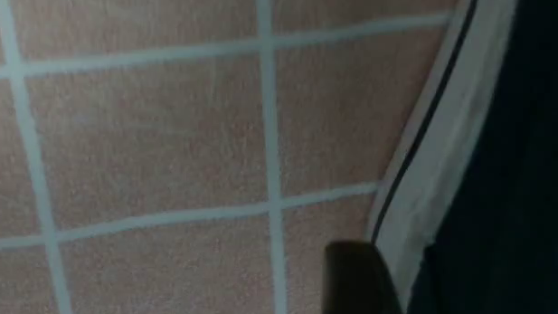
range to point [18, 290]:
19.0 centimeters
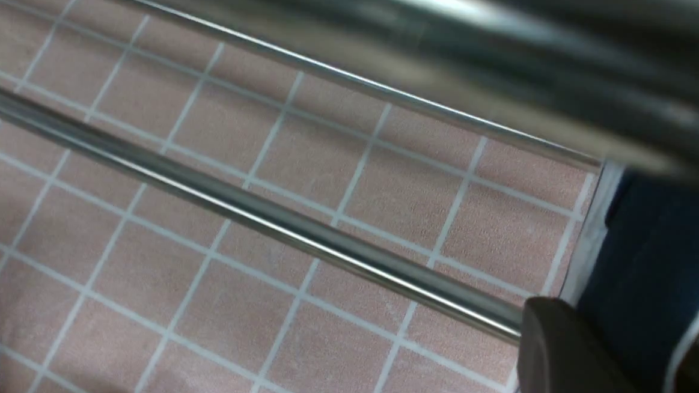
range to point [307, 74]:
30.0 centimeters
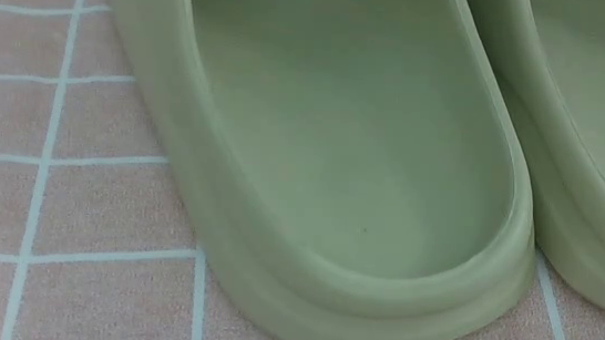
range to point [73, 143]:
36.0 centimeters
